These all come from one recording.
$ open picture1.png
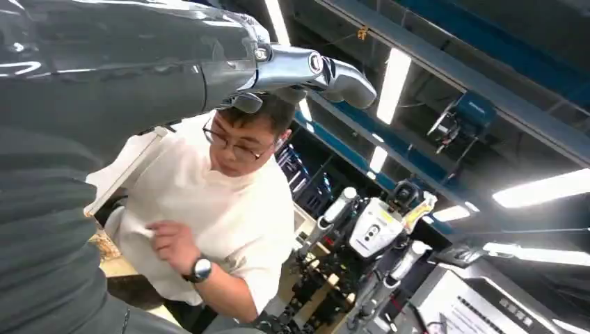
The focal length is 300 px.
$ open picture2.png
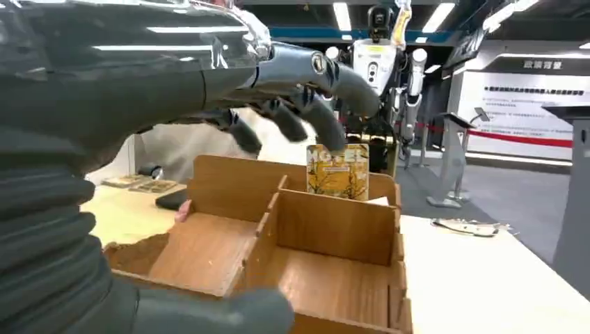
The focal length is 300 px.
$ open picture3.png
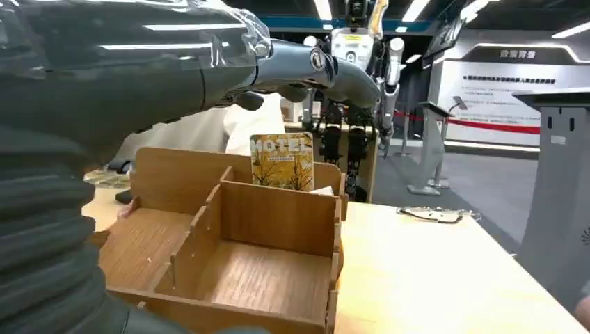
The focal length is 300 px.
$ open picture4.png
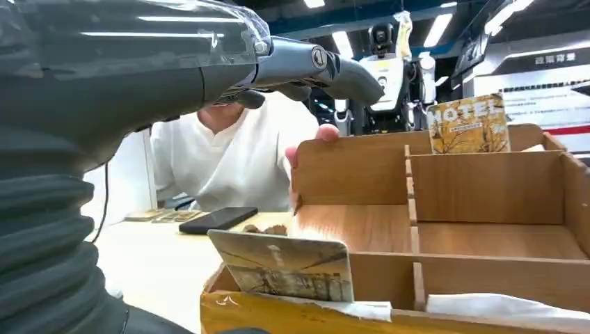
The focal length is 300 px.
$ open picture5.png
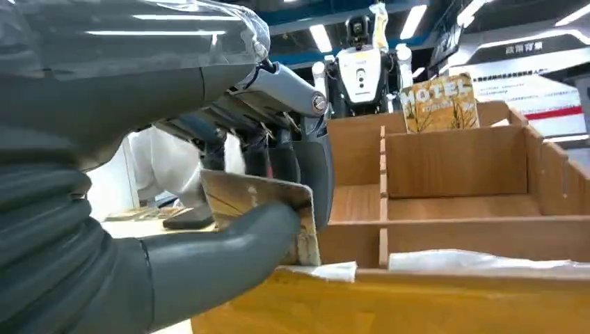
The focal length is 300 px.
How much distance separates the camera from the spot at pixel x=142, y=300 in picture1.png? Approximately 0.53 meters
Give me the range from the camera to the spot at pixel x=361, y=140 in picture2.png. Approximately 2.23 meters
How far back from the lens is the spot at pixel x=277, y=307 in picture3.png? Approximately 0.20 meters
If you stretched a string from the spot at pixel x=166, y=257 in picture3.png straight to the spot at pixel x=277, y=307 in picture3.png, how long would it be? Approximately 0.10 meters
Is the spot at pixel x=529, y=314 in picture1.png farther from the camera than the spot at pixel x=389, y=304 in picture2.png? Yes
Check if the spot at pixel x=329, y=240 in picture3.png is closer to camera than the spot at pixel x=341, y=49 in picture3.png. Yes
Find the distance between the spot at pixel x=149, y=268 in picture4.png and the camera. Approximately 0.35 meters
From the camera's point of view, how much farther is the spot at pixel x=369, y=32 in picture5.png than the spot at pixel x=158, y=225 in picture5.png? Approximately 1.53 meters
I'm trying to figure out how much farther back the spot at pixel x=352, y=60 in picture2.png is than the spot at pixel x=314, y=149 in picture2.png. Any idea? Approximately 1.72 meters
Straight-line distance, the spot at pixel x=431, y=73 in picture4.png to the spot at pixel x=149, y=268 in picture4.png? Approximately 2.01 meters
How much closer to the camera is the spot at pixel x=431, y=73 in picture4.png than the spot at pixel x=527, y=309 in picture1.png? 4.08 meters
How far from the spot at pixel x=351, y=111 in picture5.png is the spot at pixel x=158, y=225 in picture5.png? Approximately 1.76 meters
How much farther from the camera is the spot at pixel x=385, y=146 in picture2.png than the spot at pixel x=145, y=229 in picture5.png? 1.69 meters
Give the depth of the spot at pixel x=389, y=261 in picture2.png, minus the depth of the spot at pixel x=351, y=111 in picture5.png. -1.83 meters
